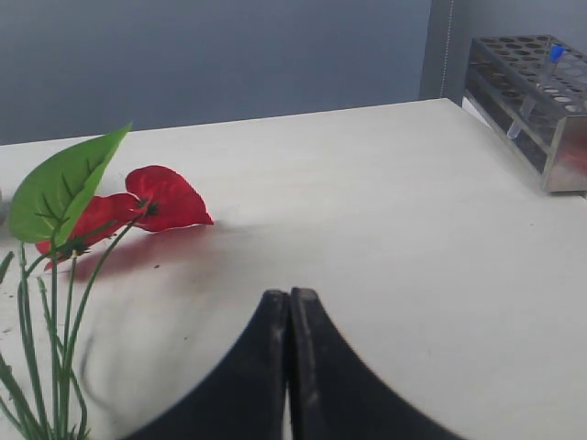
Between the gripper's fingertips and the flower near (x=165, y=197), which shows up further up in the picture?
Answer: the flower near (x=165, y=197)
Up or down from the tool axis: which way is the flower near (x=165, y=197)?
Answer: down
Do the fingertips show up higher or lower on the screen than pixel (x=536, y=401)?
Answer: higher
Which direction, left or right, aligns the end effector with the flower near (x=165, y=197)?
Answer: left
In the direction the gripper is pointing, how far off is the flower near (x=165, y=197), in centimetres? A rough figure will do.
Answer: approx. 28 centimeters
